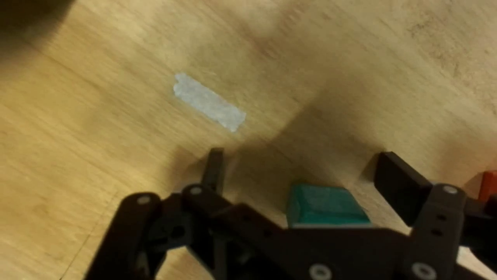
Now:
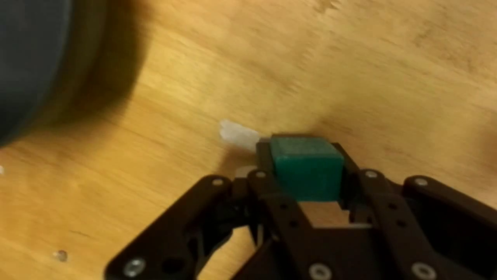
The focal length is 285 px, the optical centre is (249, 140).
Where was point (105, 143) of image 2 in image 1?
[20, 70]
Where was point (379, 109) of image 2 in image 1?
[356, 97]
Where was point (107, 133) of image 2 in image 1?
[25, 58]
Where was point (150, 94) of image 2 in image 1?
[91, 20]
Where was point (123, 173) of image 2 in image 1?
[42, 113]
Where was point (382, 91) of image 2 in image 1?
[364, 78]
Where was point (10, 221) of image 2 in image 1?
out of view
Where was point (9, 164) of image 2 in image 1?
out of view
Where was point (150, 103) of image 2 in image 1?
[89, 32]
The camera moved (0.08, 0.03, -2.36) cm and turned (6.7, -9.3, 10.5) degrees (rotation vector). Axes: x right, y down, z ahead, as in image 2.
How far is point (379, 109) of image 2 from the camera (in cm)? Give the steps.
In image 1: (356, 97)
Lens distortion: small
Without the rotation = (356, 97) rotated by (-6.7, 9.3, -10.5) degrees = (403, 104)
Shift in x = 403 - 379 = 24 px
Pixels from centre = 403 - 249 = 154 px
Depth = (focal length × move right - pixels from centre × move ahead) / shift = (285 × 0.08 - 154 × (-2.36)) / 24 = (22.8 - (-363.44)) / 24 = 386.24 / 24 = 16.1 cm
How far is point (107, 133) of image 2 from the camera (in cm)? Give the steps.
In image 1: (25, 58)
Lens distortion: small
Without the rotation = (25, 58) rotated by (-6.7, 9.3, -10.5) degrees = (88, 132)
Shift in x = 88 - 107 = -19 px
Pixels from centre = 88 - 249 = -161 px
Depth = (focal length × move right - pixels from centre × move ahead) / shift = (285 × 0.08 - (-161) × (-2.36)) / (-19) = (22.8 - 379.96) / (-19) = -357.16 / (-19) = 18.8 cm
